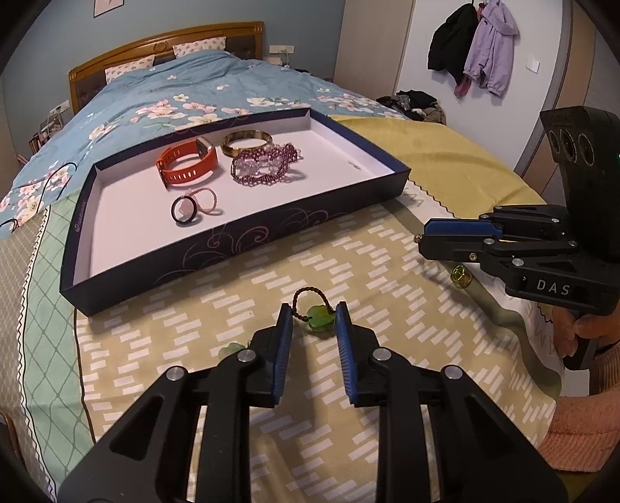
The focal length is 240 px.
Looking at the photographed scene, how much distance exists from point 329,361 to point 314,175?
0.173 meters

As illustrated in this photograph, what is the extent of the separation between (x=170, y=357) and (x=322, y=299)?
0.097 metres

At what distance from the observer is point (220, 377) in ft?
0.216

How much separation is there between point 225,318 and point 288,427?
7.0cm

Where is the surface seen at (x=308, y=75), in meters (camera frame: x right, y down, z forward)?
(-0.025, -0.967, 1.070)

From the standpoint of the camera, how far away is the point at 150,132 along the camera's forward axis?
38.2 centimetres

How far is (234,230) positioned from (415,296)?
0.411ft

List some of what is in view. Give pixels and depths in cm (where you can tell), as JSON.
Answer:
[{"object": "gold bangle", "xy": [246, 141]}, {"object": "black ring", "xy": [183, 209]}, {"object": "orange watch band", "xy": [189, 163]}, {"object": "dark blue tray", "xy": [233, 242], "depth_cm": 14.5}]

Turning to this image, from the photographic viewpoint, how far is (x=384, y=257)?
171mm

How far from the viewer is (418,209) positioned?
21.6 centimetres

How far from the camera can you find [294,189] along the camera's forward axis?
0.210m

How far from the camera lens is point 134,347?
0.103 meters

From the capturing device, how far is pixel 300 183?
0.710 feet

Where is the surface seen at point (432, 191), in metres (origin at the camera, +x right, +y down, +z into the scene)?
(0.136, -0.066, 0.243)

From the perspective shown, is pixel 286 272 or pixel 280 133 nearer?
pixel 286 272

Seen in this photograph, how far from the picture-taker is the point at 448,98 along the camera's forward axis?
1.249 metres

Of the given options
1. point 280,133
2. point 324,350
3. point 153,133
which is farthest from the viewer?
point 153,133
